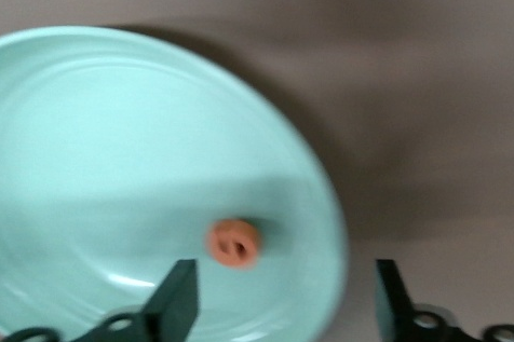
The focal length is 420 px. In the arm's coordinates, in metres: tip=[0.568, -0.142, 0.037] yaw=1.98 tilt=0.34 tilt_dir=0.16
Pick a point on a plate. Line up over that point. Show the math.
Plate: at (112, 141)
Spot straight below the gripper: (294, 229)
Gap right in the picture ≈ -0.080 m
Gap up in the picture ≈ 0.041 m
Picture right, in the arm's axes = (cos(yaw), sin(yaw)) = (cos(1.98), sin(1.98)) = (-0.398, 0.917)
Picture up, in the arm's axes = (-sin(yaw), cos(yaw)) = (-0.917, -0.398)
Move = gap right × picture right + gap up × picture up = -0.080 × (-0.398, 0.917) + 0.041 × (-0.917, -0.398) = (-0.006, -0.090) m
Target = tip + move = (0.568, -0.142) + (-0.006, -0.090) = (0.562, -0.232) m
Distance to move = √((-0.006)² + (-0.090)²) = 0.090 m
Lined up to begin with (within 0.02 m)? 0.090 ≥ 0.02, so no
